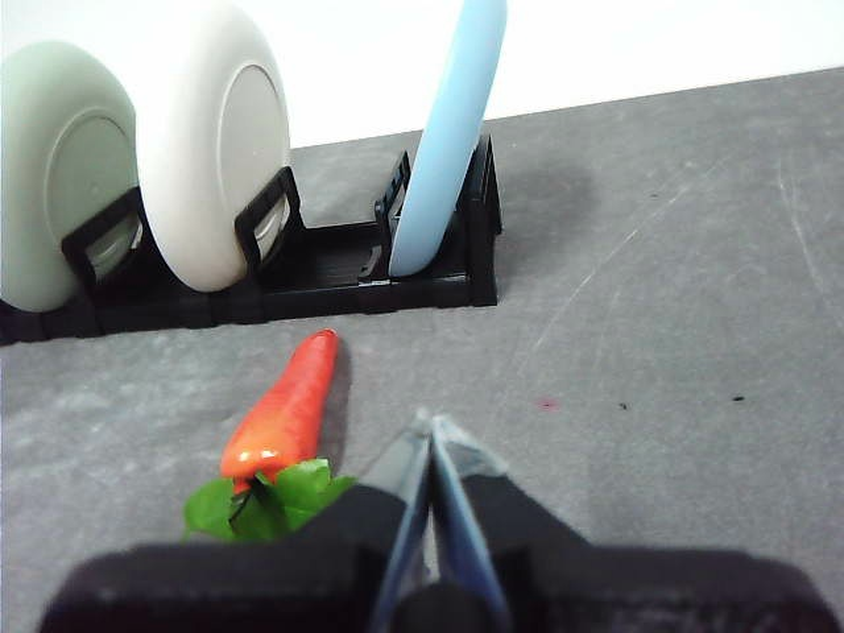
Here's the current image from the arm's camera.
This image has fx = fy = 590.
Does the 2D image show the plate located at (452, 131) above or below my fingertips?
above
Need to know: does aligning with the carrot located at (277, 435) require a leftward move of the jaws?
yes
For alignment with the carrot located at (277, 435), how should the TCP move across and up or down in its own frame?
70 mm left / 77 mm down
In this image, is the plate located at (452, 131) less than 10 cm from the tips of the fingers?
no
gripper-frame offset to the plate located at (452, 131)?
11 mm right / 50 mm up / 204 mm forward
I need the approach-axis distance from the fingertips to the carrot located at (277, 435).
approximately 117 mm
